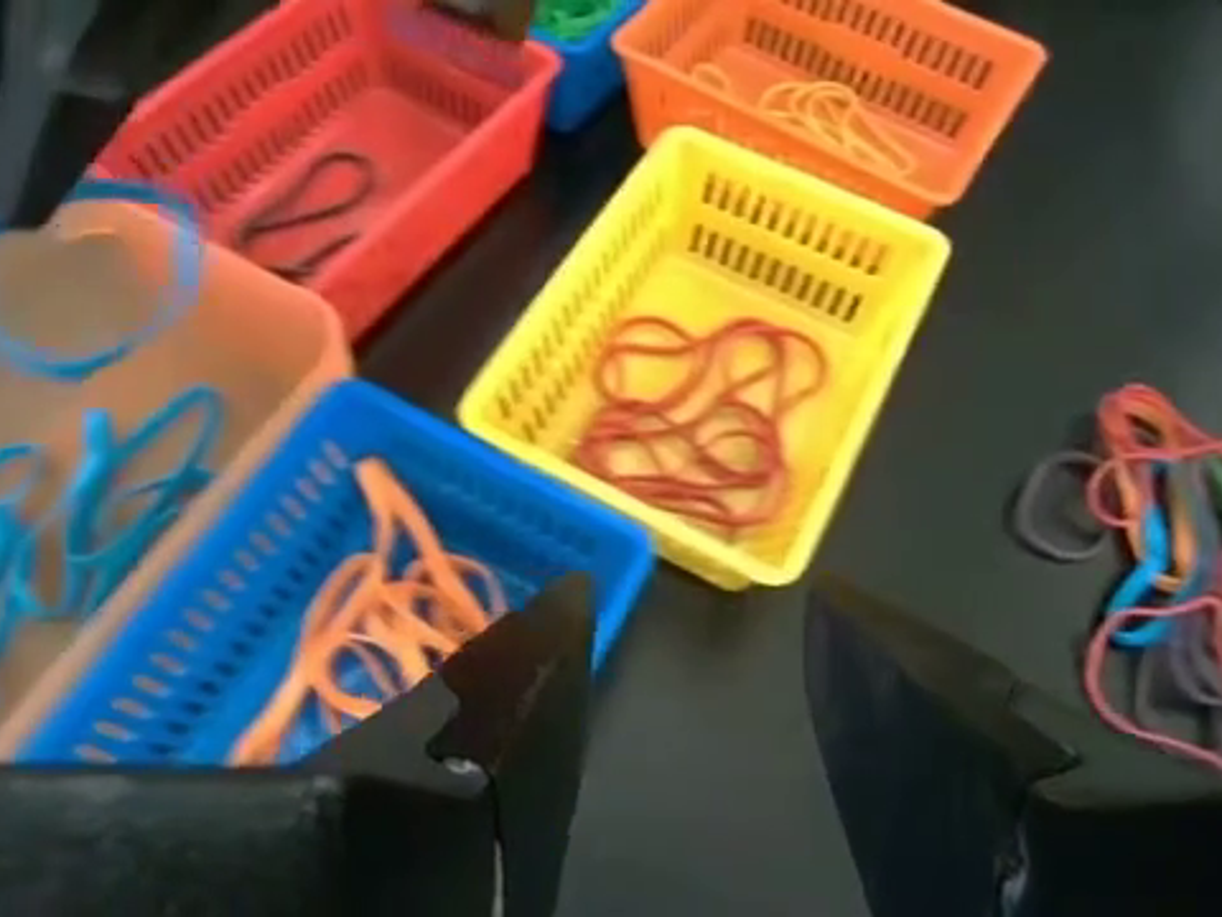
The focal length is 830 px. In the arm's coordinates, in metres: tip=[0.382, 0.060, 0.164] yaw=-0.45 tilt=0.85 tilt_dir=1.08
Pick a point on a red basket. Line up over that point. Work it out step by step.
Red basket: at (339, 138)
Going straight down, the gripper lands at: (623, 790)
Error right in the image ≈ -0.128 m
Error up in the image ≈ 0.277 m
Image right, in the arm's axes = (cos(yaw), sin(yaw)) = (cos(-0.45), sin(-0.45)) = (0.900, -0.435)
Image up, in the arm's axes = (-sin(yaw), cos(yaw)) = (0.435, 0.900)
Move = error right · image right + error up · image up = -0.128 · (0.900, -0.435) + 0.277 · (0.435, 0.900) = (0.005, 0.305) m
Target = tip + move = (0.382, 0.060) + (0.005, 0.305) = (0.387, 0.365) m
Distance to move = √(0.005² + 0.305²) = 0.305 m
Lined up before moving (within 0.02 m)? 0.305 ≥ 0.02, so no
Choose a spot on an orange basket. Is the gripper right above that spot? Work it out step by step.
Orange basket: at (836, 80)
Going straight down, the gripper lands at: (623, 790)
Error right in the image ≈ 0.105 m
Error up in the image ≈ 0.322 m
Image right, in the arm's axes = (cos(yaw), sin(yaw)) = (cos(-0.45), sin(-0.45)) = (0.900, -0.435)
Image up, in the arm's axes = (-sin(yaw), cos(yaw)) = (0.435, 0.900)
Move = error right · image right + error up · image up = 0.105 · (0.900, -0.435) + 0.322 · (0.435, 0.900) = (0.235, 0.244) m
Target = tip + move = (0.382, 0.060) + (0.235, 0.244) = (0.617, 0.304) m
Distance to move = √(0.235² + 0.244²) = 0.339 m
Lined up (within 0.02 m)? 0.339 ≥ 0.02, so no
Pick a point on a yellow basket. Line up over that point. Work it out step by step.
Yellow basket: at (709, 360)
Going straight down, the gripper lands at: (623, 790)
Error right in the image ≈ 0.035 m
Error up in the image ≈ 0.160 m
Image right, in the arm's axes = (cos(yaw), sin(yaw)) = (cos(-0.45), sin(-0.45)) = (0.900, -0.435)
Image up, in the arm's axes = (-sin(yaw), cos(yaw)) = (0.435, 0.900)
Move = error right · image right + error up · image up = 0.035 · (0.900, -0.435) + 0.160 · (0.435, 0.900) = (0.101, 0.129) m
Target = tip + move = (0.382, 0.060) + (0.101, 0.129) = (0.483, 0.189) m
Distance to move = √(0.101² + 0.129²) = 0.164 m
Lined up before moving (within 0.02 m)? 0.164 ≥ 0.02, so no
